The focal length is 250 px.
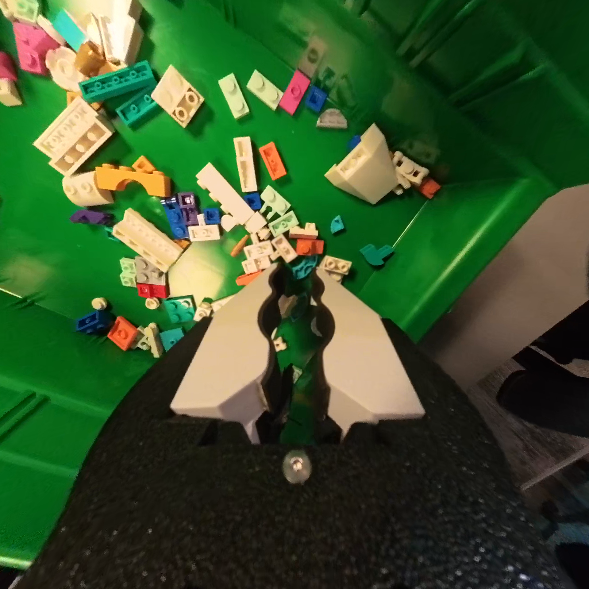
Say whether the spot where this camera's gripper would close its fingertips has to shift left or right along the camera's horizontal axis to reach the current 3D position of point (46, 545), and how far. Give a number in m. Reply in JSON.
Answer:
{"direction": "left", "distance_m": 0.044}

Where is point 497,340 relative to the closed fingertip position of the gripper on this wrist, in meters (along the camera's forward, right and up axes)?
(0.036, 0.154, -0.050)

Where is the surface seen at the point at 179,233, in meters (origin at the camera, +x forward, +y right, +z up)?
(0.137, -0.064, 0.034)

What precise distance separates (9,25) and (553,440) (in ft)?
7.082

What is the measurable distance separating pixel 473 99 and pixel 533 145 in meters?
0.026

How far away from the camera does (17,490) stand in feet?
0.303

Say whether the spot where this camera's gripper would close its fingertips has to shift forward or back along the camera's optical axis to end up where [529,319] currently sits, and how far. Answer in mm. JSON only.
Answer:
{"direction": "forward", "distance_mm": 30}

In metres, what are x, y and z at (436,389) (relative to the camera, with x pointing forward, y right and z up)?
(0.069, 0.040, -0.027)

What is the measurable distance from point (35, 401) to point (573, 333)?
1.587ft

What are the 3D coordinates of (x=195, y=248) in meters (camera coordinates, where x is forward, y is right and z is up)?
(0.146, -0.058, 0.028)

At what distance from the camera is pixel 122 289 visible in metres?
0.153

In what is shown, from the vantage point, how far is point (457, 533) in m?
0.041

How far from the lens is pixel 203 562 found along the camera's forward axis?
38 mm

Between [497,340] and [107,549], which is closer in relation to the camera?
[107,549]

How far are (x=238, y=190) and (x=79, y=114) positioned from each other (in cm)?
7.5

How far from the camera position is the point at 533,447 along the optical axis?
4.404 ft

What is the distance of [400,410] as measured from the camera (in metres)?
0.064

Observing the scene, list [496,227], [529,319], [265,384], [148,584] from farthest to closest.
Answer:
[529,319]
[496,227]
[265,384]
[148,584]

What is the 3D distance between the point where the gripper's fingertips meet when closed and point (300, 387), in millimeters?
83

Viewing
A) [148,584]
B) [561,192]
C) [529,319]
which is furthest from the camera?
[529,319]

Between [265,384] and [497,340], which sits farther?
[497,340]

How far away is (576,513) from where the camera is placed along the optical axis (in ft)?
4.584

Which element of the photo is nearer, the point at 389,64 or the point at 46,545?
the point at 46,545

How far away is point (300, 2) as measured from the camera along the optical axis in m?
0.082

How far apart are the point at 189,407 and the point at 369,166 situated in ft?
0.416

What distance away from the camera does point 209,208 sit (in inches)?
5.23

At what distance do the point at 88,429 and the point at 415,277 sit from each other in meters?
0.176
